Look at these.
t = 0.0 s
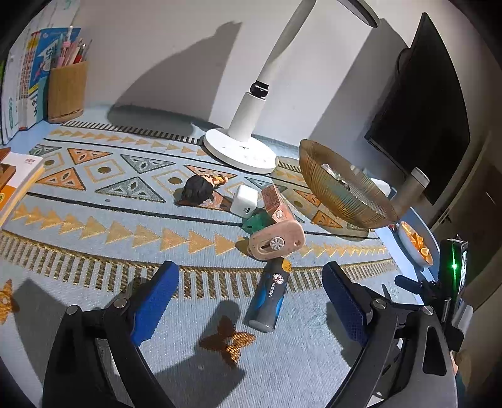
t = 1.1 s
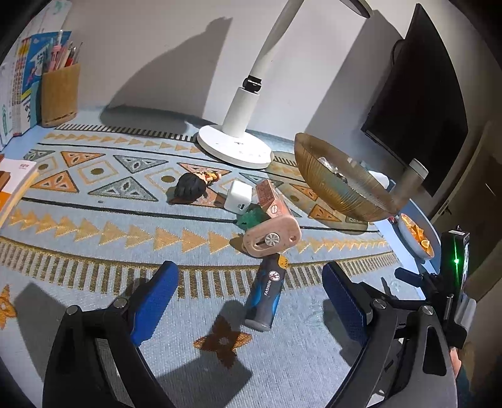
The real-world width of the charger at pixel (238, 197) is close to 2.8cm.
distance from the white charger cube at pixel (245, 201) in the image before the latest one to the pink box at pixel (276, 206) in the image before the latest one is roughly 3.8cm
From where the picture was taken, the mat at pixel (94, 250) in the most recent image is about 12.2cm away.
